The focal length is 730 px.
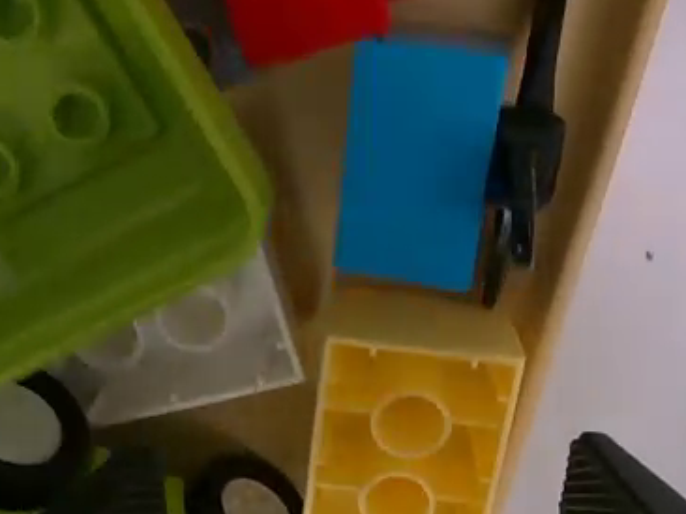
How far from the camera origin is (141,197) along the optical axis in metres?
0.11

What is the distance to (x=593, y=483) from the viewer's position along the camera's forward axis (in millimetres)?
85

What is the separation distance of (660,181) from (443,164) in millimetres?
56

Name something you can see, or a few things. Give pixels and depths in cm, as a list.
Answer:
- yellow block [413,468]: 12.6 cm
- blue block [424,160]: 9.7 cm

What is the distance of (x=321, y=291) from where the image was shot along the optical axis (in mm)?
138

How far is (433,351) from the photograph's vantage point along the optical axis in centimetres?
11.5

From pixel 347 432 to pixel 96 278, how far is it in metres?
0.05

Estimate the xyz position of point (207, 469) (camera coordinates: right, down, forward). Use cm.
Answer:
(-2.7, 4.2, 14.8)

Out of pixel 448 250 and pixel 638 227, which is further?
pixel 638 227

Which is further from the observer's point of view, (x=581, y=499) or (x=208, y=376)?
(x=208, y=376)

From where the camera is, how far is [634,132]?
0.13 meters

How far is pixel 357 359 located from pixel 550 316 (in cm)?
3.4

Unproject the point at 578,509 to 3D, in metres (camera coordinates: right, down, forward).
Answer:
(0.029, 0.031, 0.091)

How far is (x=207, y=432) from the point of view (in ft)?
0.49

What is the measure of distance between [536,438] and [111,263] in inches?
3.66

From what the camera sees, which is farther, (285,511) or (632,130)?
(285,511)

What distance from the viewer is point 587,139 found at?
4.75 inches

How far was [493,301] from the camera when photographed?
130 mm
